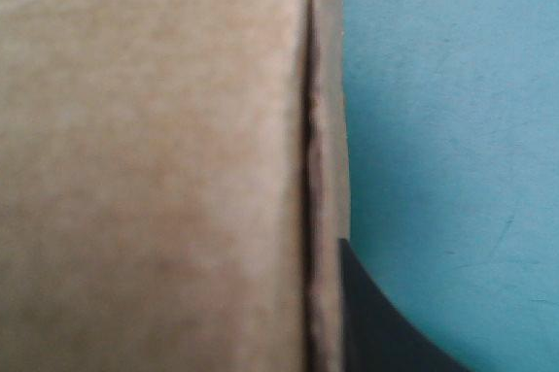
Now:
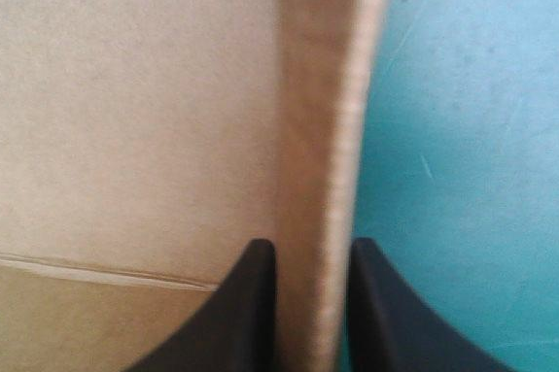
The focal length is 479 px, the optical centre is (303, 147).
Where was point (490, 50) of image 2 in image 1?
[496, 72]
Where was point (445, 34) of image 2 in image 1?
[471, 60]
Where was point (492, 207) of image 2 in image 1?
[489, 166]
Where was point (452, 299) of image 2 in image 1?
[459, 224]
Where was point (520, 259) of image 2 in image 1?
[504, 202]
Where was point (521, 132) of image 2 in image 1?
[510, 122]
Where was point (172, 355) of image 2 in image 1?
on the gripper
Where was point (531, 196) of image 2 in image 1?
[513, 162]
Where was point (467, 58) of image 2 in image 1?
[482, 75]
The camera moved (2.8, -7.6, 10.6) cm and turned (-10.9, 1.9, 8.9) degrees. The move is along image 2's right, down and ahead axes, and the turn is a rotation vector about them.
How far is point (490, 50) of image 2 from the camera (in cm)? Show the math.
In image 1: (496, 72)
Lens distortion: small
Without the rotation = (496, 72) rotated by (10.9, -1.9, -8.9) degrees = (466, -53)
Disparity in y = -53 - 50 = -103 px
Pixels from centre = -53 - 147 = -200 px
Depth = (focal length * move down - pixels from centre * move ahead) / disparity = (479 * (-7.6) - (-200) * 10.6) / (-103) = (-3640.4 - (-2120)) / (-103) = -1520.4 / (-103) = 14.8 cm
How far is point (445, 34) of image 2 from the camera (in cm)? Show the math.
In image 1: (471, 60)
Lens distortion: small
Without the rotation = (471, 60) rotated by (10.9, -1.9, -8.9) degrees = (439, -63)
Disparity in y = -63 - 34 = -97 px
Pixels from centre = -63 - 147 = -210 px
Depth = (focal length * move down - pixels from centre * move ahead) / disparity = (479 * (-7.6) - (-210) * 10.6) / (-97) = (-3640.4 - (-2226)) / (-97) = -1414.4 / (-97) = 14.6 cm
